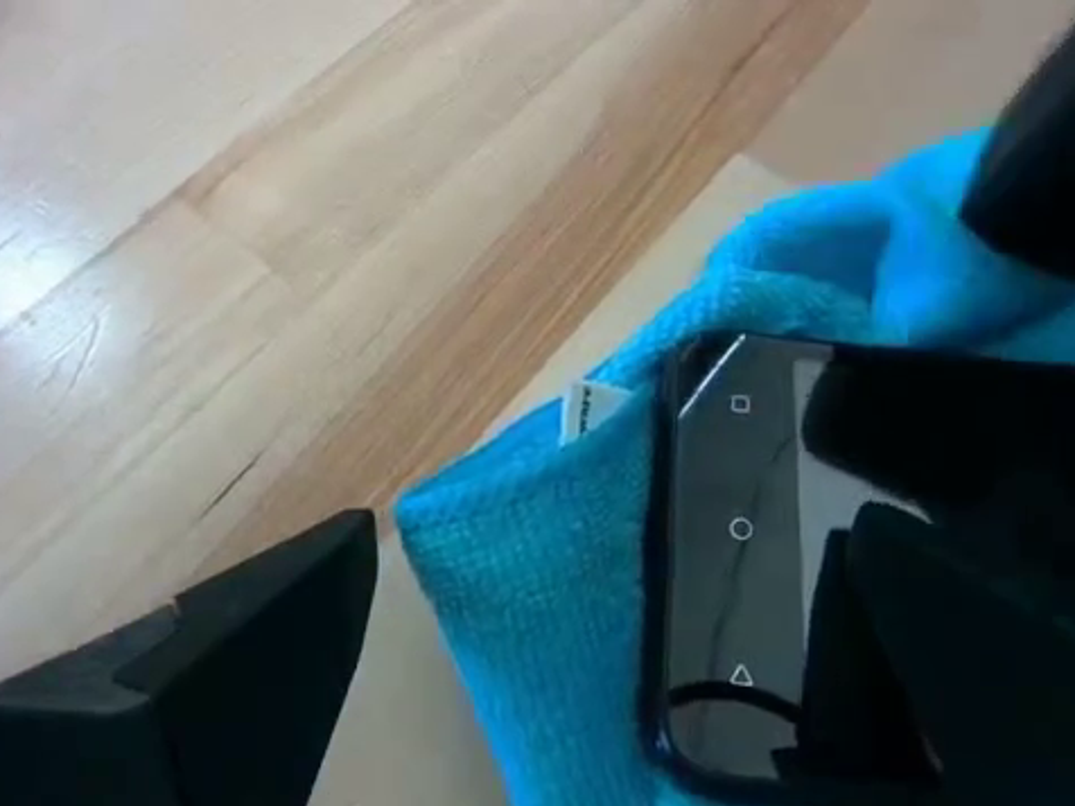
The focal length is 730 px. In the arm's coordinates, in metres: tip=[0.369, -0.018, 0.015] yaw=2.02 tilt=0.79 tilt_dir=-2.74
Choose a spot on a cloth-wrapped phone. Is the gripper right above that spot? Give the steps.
Cloth-wrapped phone: at (739, 565)
Going straight down, the gripper lands at: (613, 556)
Error right in the picture: about 0.020 m
Error up in the picture: about -0.002 m
Picture right, in the arm's axes = (cos(yaw), sin(yaw)) = (cos(2.02), sin(2.02)) = (-0.434, 0.901)
Picture up, in the arm's axes = (-sin(yaw), cos(yaw)) = (-0.901, -0.434)
Move = error right * picture right + error up * picture up = 0.020 * (-0.434, 0.901) + (-0.002) * (-0.901, -0.434) = (-0.007, 0.019) m
Target = tip + move = (0.369, -0.018) + (-0.007, 0.019) = (0.362, 0.001) m
Length of the move = sqrt((-0.007)^2 + 0.019^2) = 0.02025 m
Lined up (within 0.02 m)? 0.02025 >= 0.02, so no
